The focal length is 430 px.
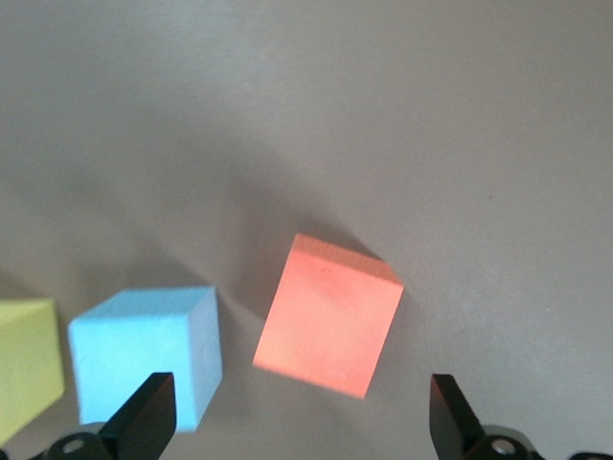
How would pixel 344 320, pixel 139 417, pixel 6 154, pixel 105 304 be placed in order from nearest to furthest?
pixel 139 417
pixel 344 320
pixel 105 304
pixel 6 154

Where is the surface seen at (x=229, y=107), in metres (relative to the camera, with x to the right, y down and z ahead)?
(-0.046, -0.073, 0.264)

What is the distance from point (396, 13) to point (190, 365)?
9.01 inches

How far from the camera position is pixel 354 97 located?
10.24 inches

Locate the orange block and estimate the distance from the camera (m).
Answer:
[328, 315], 0.214 m

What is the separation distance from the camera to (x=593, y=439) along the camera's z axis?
0.278 metres

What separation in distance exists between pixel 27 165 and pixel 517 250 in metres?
0.308

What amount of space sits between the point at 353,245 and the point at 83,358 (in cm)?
16.0

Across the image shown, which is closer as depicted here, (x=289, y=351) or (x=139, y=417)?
(x=139, y=417)

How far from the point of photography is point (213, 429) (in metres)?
0.287

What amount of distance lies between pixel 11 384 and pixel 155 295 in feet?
0.283

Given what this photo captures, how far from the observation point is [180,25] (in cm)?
26.0

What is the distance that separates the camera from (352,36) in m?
0.256

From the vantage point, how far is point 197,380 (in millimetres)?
230

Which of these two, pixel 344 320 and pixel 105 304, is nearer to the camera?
pixel 344 320

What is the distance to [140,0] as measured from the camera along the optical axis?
259 mm

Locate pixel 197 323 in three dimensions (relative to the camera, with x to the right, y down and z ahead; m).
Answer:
(-0.058, 0.050, 0.235)

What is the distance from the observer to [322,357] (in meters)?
0.217
